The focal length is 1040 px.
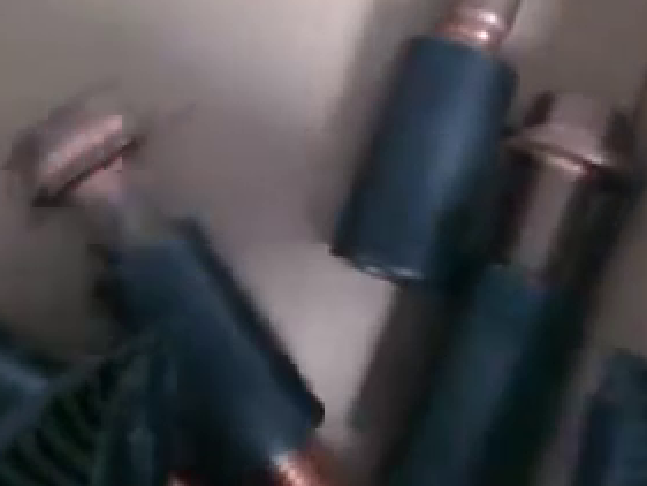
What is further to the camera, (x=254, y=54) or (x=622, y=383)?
(x=254, y=54)

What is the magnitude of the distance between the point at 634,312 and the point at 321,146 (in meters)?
0.050

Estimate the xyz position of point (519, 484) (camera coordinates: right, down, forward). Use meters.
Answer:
(0.027, 0.033, 0.149)

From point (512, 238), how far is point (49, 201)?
6.6 centimetres

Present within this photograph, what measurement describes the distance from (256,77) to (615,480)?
81mm

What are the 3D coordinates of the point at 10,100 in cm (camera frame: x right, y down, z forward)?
(-4.7, -2.1, 15.1)

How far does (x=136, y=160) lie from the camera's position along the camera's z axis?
15.4 centimetres

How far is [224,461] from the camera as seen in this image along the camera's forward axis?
14.7cm

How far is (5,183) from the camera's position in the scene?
0.495ft

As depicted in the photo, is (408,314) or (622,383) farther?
(408,314)

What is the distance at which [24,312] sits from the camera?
15.0 centimetres

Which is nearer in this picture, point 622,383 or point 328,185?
point 622,383

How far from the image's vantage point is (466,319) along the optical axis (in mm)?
148

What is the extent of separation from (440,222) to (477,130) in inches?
0.55

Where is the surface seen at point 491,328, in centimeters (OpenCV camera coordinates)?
(2.3, 1.2, 14.6)

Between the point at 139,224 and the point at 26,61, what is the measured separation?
0.031 meters

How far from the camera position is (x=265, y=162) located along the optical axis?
0.156 meters

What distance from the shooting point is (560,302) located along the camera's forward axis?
0.148m

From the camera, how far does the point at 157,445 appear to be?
0.117 m

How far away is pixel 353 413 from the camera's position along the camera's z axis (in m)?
0.156

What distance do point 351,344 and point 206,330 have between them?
0.075 ft
